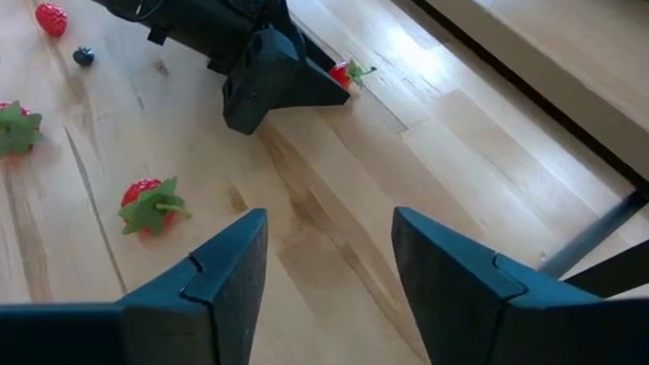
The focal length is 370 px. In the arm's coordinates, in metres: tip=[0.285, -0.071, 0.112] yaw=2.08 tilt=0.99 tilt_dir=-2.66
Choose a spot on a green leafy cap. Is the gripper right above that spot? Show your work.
Green leafy cap: at (10, 133)
Where the gripper would land: (309, 327)
Error right in the picture ≈ -0.194 m
Error up in the picture ≈ 0.107 m
Picture right, in the arm's axes = (cos(yaw), sin(yaw)) = (cos(2.08), sin(2.08)) = (-0.487, 0.873)
Picture up, in the arm's axes = (-sin(yaw), cos(yaw)) = (-0.873, -0.487)
Move = error right × picture right + error up × picture up = -0.194 × (-0.487, 0.873) + 0.107 × (-0.873, -0.487) = (0.001, -0.221) m
Target = tip + move = (0.285, -0.071) + (0.001, -0.221) = (0.286, -0.292) m
Length of the move = √(0.001² + (-0.221)²) = 0.221 m
Lined up (within 0.02 m)? 0.221 ≥ 0.02, so no
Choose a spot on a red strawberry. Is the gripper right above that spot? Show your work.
Red strawberry: at (51, 16)
Where the gripper would land: (309, 327)
Error right in the picture ≈ -0.220 m
Error up in the picture ≈ 0.238 m
Picture right, in the arm's axes = (cos(yaw), sin(yaw)) = (cos(2.08), sin(2.08)) = (-0.487, 0.873)
Picture up, in the arm's axes = (-sin(yaw), cos(yaw)) = (-0.873, -0.487)
Move = error right × picture right + error up × picture up = -0.220 × (-0.487, 0.873) + 0.238 × (-0.873, -0.487) = (-0.101, -0.308) m
Target = tip + move = (0.285, -0.071) + (-0.101, -0.308) = (0.184, -0.379) m
Length of the move = √((-0.101)² + (-0.308)²) = 0.324 m
Lined up (within 0.02 m)? 0.324 ≥ 0.02, so no
